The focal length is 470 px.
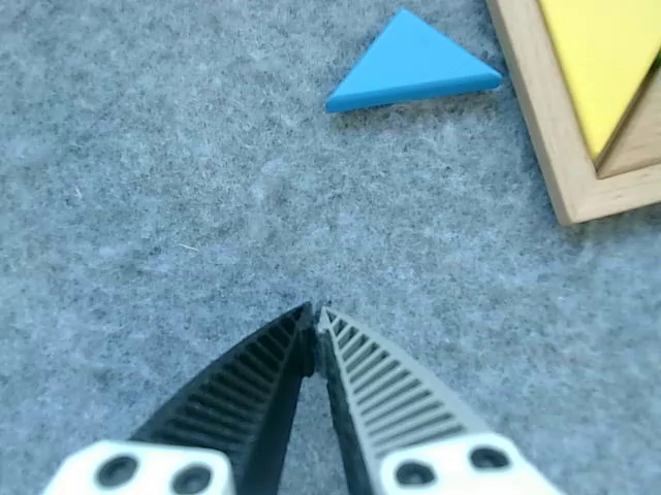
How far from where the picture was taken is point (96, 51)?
0.479ft

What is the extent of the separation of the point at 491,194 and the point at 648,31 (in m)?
0.056

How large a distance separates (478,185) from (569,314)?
0.042 meters

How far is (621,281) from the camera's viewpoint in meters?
0.124

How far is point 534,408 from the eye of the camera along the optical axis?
12.4cm

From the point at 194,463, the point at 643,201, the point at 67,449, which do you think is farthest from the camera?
the point at 67,449

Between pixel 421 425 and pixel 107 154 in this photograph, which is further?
pixel 107 154

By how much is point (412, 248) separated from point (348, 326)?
0.104 ft

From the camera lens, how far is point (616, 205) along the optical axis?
0.118 meters

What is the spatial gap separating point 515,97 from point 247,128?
0.077 m

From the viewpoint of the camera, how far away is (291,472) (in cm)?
13.0

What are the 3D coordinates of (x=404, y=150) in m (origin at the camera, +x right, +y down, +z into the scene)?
(0.021, -0.028, 0.133)

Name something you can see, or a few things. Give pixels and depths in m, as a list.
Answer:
- light blue triangle (414, 64): 0.126 m

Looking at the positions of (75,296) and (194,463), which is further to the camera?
(75,296)

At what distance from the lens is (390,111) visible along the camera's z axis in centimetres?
13.4

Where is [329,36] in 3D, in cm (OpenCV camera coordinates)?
(0.0, -6.2, 13.8)

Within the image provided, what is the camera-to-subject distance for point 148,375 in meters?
0.136

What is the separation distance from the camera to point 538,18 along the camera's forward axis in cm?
12.3
